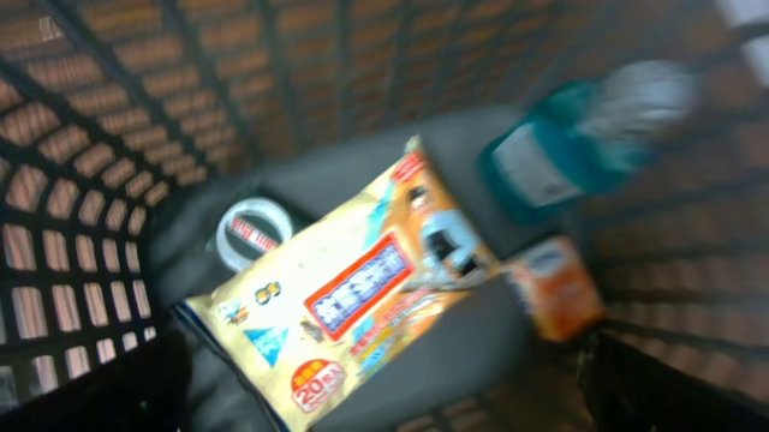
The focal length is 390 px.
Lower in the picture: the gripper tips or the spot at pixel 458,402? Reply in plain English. The spot at pixel 458,402 is lower in the picture.
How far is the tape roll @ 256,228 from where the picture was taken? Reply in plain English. I'd say 30.1 cm.
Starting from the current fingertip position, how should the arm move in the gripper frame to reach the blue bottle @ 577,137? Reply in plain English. Looks like 11.3 cm right, 1.3 cm up and 15.8 cm forward.
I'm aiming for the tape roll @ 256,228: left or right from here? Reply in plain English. Left!
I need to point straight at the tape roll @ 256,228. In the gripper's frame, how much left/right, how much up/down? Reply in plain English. The sideways and vertical offset from the gripper's axis to the tape roll @ 256,228 is 10.1 cm left and 6.9 cm down.
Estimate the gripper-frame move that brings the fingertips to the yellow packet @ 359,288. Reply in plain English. In the end effector's own frame, reaching the yellow packet @ 359,288 takes a move of 2.0 cm left, 10.4 cm down and 16.6 cm forward.
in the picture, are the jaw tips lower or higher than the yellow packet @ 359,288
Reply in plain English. In the picture, the jaw tips appear lower than the yellow packet @ 359,288.
